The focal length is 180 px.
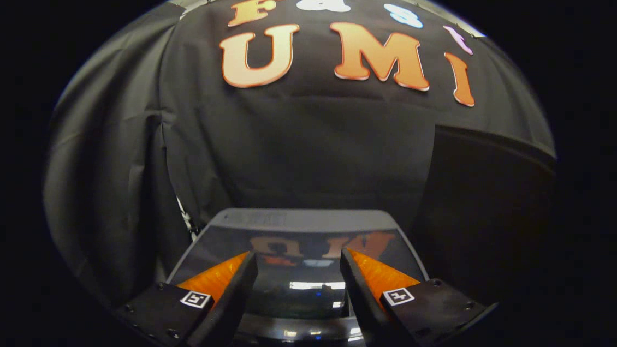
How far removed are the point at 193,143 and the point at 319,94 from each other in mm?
539

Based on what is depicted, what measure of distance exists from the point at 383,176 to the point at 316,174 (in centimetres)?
25.3

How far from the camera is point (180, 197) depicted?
59.1cm

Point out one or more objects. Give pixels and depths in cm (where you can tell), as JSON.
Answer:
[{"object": "shiny glass lid", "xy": [302, 253]}, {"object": "black cloth wall", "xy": [300, 155], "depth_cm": 62.1}]

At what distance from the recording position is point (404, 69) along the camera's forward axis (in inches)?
18.46

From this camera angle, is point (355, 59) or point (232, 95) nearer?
point (355, 59)

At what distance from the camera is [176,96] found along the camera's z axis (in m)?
0.498

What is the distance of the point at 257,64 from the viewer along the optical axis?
50.3 cm

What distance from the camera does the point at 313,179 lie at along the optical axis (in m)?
0.646

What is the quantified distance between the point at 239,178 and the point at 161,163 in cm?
35.0

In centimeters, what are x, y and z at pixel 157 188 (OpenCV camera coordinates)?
(-59.0, 6.1, 49.5)

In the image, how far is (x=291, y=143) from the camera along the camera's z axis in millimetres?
608

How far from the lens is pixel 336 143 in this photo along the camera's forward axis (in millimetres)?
597

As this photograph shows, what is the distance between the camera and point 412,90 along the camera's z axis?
0.500m

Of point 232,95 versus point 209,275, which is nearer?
point 209,275

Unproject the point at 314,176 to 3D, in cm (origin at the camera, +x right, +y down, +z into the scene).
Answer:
(2.3, 1.2, 64.2)

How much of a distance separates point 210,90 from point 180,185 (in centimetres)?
46.9
